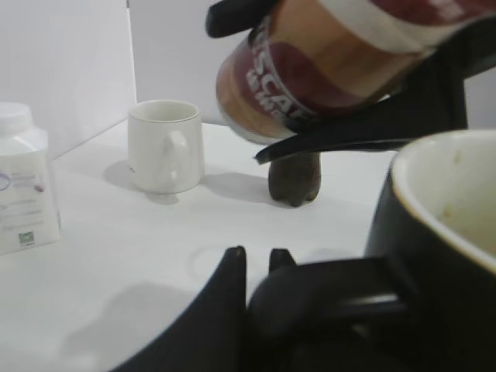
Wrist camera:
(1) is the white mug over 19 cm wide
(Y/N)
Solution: N.
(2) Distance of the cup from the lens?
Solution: Close to 6.7 cm.
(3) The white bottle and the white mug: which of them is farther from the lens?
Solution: I'd go with the white mug.
